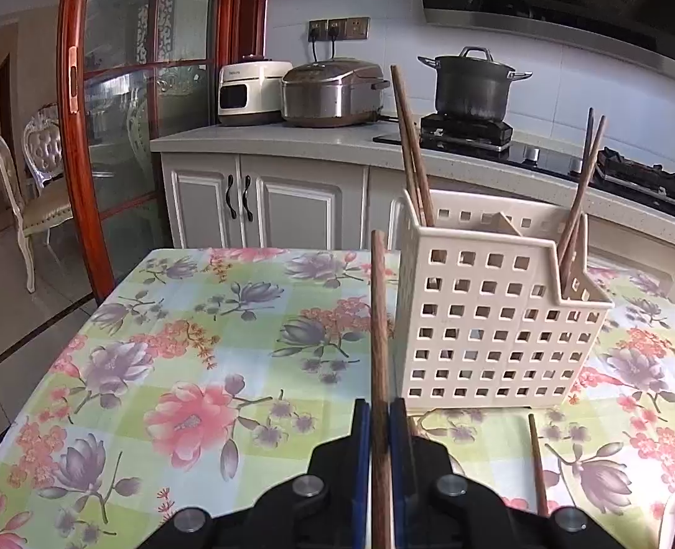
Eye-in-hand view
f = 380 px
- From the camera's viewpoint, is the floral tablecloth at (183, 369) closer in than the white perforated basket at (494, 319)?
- No
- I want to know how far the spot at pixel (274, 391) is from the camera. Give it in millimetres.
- 294 mm
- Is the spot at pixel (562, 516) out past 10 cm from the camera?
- No
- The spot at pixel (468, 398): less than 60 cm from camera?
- Yes
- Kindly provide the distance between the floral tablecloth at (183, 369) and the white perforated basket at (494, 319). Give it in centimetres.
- 25.7 cm
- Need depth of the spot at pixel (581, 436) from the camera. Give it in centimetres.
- 23.7 cm
